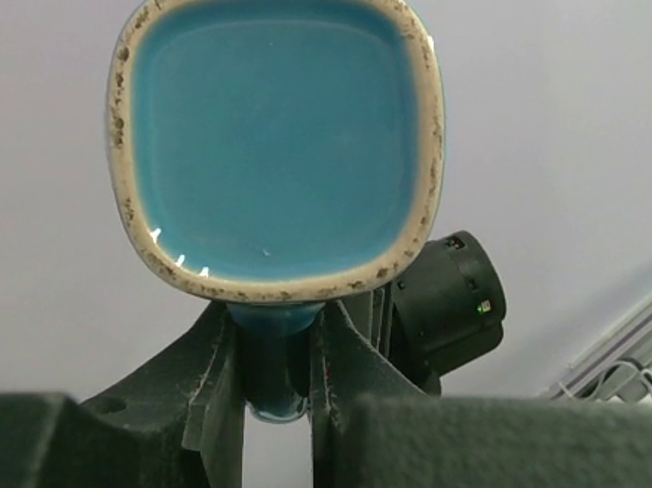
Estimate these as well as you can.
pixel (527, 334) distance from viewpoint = 28.3 inches.
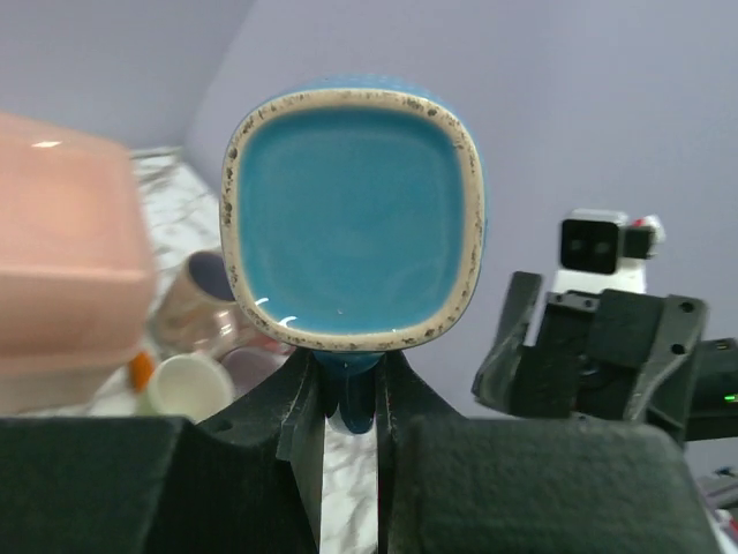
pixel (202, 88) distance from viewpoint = 31.6 inches.
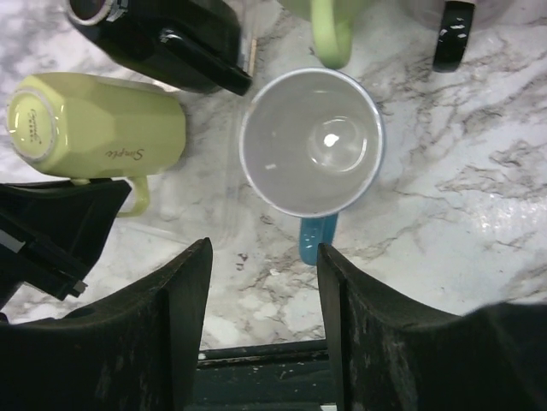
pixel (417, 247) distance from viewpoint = 10.7 inches.
